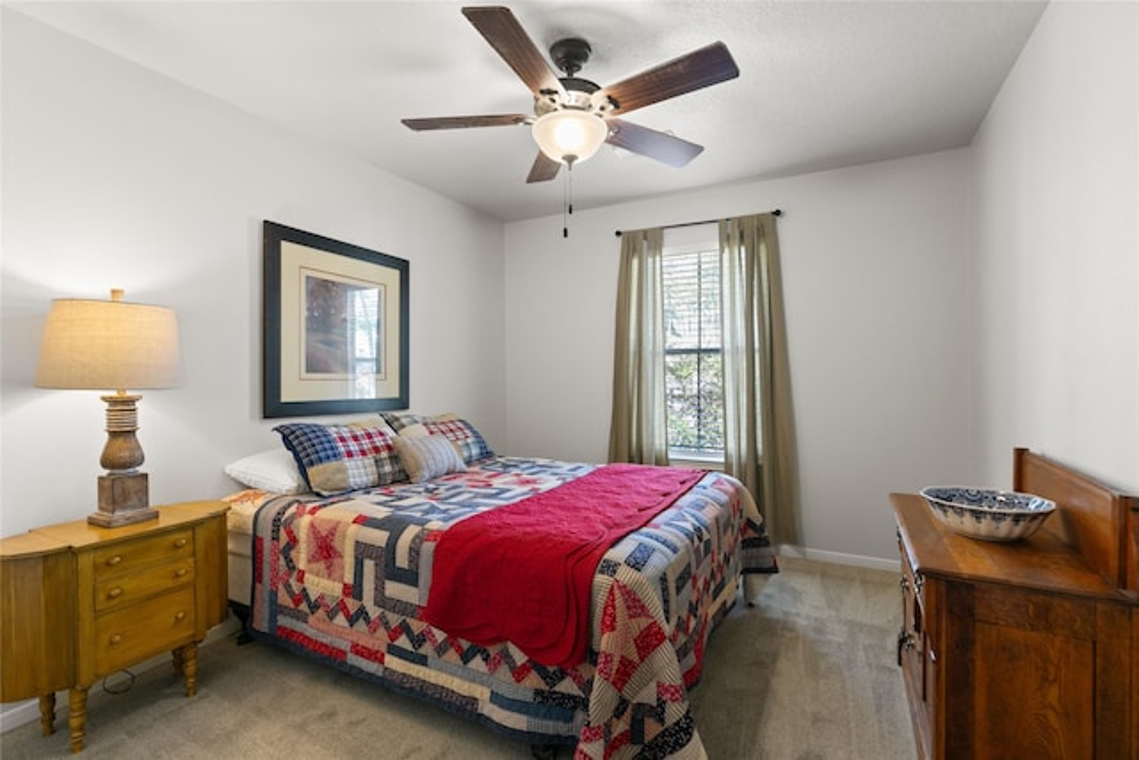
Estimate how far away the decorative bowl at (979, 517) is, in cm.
153.1
